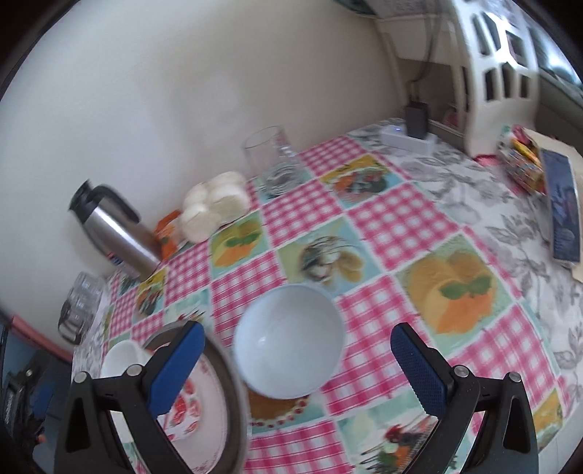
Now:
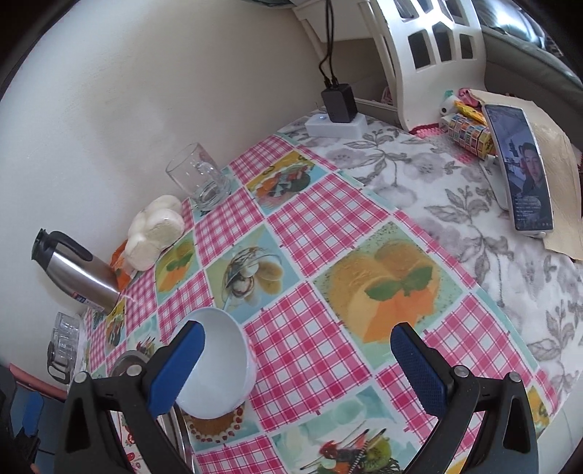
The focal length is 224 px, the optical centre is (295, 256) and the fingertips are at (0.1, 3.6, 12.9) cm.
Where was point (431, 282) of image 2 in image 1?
[490, 290]
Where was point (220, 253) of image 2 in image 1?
[295, 237]
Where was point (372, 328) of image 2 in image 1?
[443, 322]
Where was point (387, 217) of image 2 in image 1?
[458, 230]
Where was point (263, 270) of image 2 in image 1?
[344, 259]
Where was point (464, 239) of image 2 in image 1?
[515, 258]
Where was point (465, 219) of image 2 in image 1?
[515, 242]
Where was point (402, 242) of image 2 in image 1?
[469, 253]
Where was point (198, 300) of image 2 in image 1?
[265, 280]
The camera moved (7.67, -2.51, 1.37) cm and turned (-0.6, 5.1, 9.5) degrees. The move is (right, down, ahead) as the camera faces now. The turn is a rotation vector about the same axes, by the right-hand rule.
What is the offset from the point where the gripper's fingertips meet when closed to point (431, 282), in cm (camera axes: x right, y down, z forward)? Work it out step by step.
Same point in image 1: (490, 290)
Lens distortion: too large to triangulate
Estimated depth ≈ 18.8 cm
Right of the camera ≈ 13.1 cm
Down from the camera ≈ 2.5 cm
Offset = (right, down, depth) − fingertips = (13.1, 2.5, 18.8) − (0.1, 3.6, 12.9) = (13.0, -1.1, 5.9) cm
Would the fingertips close on that exact spot? no
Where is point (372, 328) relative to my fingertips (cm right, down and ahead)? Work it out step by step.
Same point in image 1: (443, 322)
Lens distortion: too large to triangulate
Estimated depth ≈ 19.2 cm
Right of the camera ≈ 7.1 cm
Down from the camera ≈ 6.7 cm
Offset = (right, down, depth) − fingertips = (7.1, 6.7, 19.2) − (0.1, 3.6, 12.9) = (7.0, 3.1, 6.3) cm
Would the fingertips close on that exact spot? no
